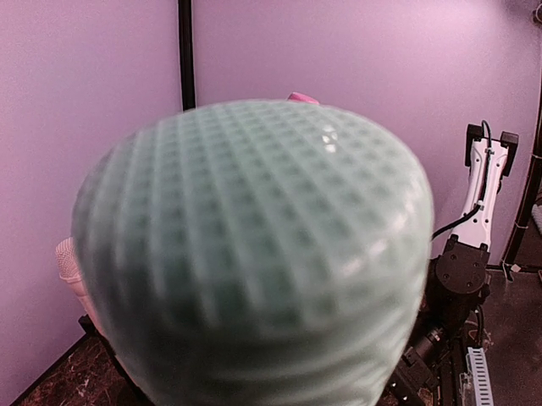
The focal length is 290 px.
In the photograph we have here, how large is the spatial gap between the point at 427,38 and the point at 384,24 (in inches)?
4.54

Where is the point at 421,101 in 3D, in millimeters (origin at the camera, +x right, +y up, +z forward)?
(398, 259, 631)

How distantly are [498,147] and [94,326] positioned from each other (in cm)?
61.8

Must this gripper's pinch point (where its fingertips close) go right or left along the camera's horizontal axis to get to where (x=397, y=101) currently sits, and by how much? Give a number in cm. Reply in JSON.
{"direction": "right", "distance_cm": 33.6}

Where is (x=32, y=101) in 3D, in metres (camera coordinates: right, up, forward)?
(-0.418, 0.186, 0.387)

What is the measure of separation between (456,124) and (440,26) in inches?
10.11

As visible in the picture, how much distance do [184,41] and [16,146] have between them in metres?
0.576

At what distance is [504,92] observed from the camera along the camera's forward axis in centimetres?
53.2

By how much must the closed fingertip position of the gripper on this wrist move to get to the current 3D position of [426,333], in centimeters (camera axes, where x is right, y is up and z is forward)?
(18.1, -9.2, 17.8)

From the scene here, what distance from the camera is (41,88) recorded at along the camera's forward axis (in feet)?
1.311

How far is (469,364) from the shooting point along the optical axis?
0.415 m

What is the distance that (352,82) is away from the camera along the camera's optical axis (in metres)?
0.676

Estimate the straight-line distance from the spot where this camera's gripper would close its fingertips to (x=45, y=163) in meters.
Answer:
0.558

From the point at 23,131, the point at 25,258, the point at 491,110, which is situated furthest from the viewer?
the point at 491,110

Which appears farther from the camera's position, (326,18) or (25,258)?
(326,18)

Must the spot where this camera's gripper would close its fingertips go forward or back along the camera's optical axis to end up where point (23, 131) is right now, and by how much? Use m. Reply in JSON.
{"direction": "forward", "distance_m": 0.291}

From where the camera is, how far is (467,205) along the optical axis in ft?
1.128

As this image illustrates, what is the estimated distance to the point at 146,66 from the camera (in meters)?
0.657

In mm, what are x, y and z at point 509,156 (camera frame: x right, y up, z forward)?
(393, 78, 346)

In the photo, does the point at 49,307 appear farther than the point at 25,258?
Yes

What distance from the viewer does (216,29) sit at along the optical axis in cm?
73.6

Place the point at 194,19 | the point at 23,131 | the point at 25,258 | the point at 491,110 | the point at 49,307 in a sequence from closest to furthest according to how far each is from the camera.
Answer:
the point at 23,131 → the point at 25,258 → the point at 49,307 → the point at 491,110 → the point at 194,19

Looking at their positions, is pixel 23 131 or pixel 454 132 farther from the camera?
pixel 454 132

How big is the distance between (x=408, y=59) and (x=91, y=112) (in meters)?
0.751

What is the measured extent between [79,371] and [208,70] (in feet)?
2.771

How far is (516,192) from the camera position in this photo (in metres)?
0.599

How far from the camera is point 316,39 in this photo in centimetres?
66.2
